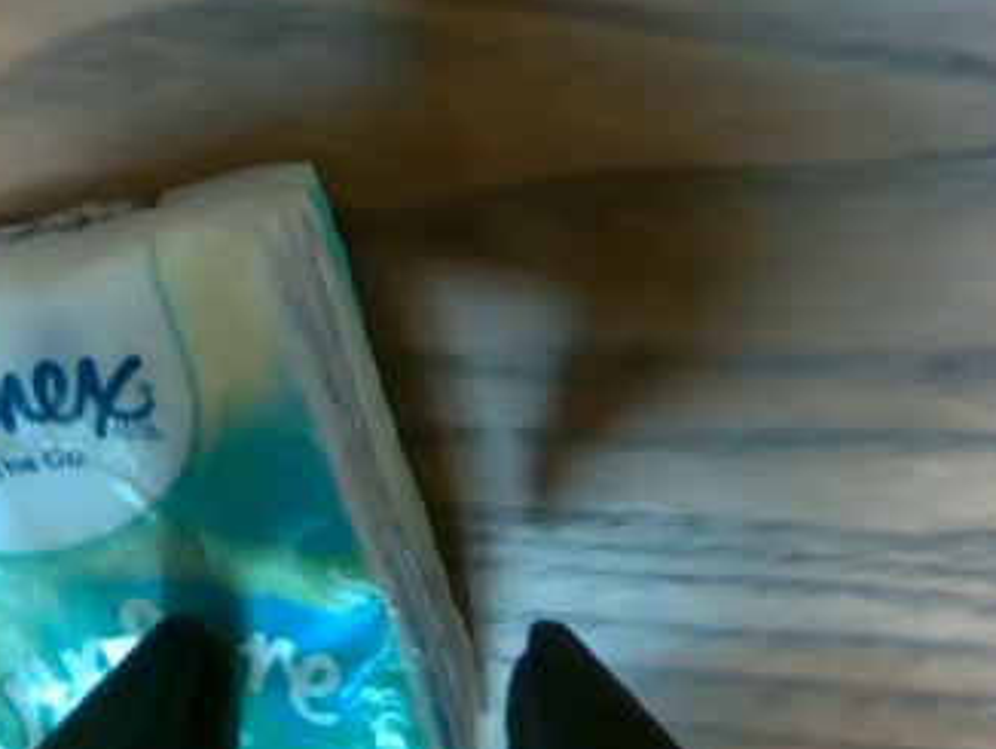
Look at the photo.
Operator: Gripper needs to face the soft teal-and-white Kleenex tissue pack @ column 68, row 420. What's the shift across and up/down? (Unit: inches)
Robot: 0.9 inches left and 1.1 inches up
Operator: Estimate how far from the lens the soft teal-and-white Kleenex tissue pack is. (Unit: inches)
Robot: 3.3 inches
